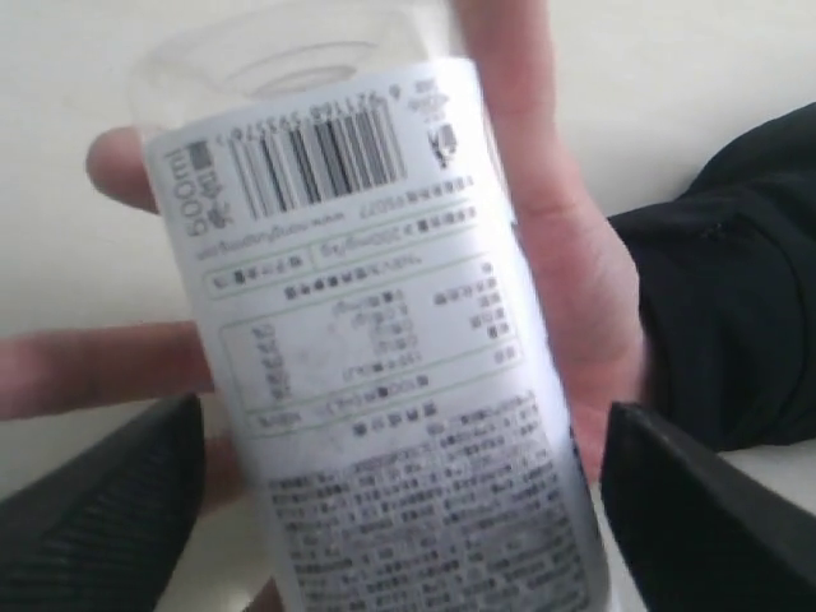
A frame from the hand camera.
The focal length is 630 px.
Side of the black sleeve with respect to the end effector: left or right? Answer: right
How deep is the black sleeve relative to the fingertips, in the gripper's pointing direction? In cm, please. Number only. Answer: 8
